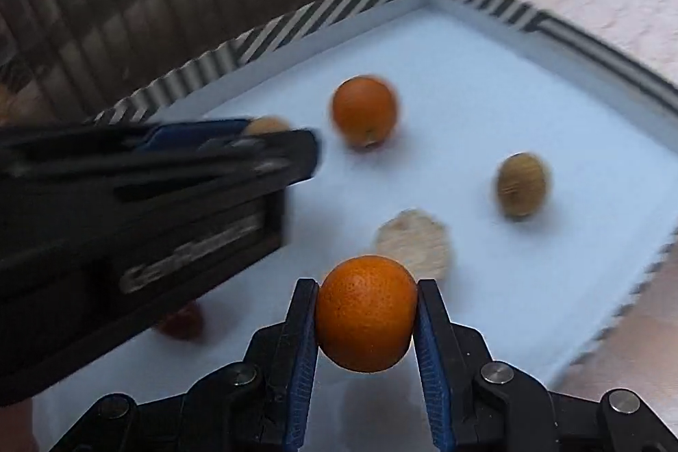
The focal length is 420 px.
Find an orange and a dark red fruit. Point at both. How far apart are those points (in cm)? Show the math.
Orange: pixel (368, 298), depth ≈ 10.3 cm
Dark red fruit: pixel (185, 326), depth ≈ 14.2 cm
Gap across the image ≈ 7.1 cm
Depth gap = 14.2 - 10.3 = 3.9 cm
Total distance = √(gap across the image² + depth gap²) = √(7.1² + 3.9²) = 8.1 cm
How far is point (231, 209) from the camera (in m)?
0.074
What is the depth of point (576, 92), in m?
0.210
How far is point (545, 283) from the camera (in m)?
0.146
